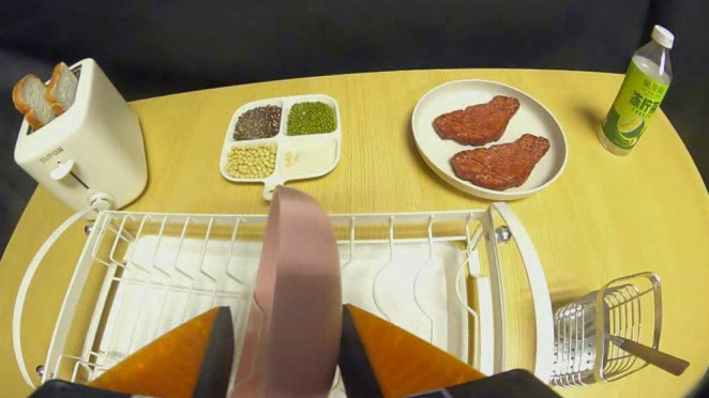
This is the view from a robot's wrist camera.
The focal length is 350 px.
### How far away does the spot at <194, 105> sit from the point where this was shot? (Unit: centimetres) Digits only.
51.5

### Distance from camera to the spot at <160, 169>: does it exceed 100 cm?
Nope.

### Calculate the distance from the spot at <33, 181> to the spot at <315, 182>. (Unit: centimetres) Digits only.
77.4

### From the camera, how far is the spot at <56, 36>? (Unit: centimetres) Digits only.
38.8

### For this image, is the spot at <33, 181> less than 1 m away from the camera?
Yep.

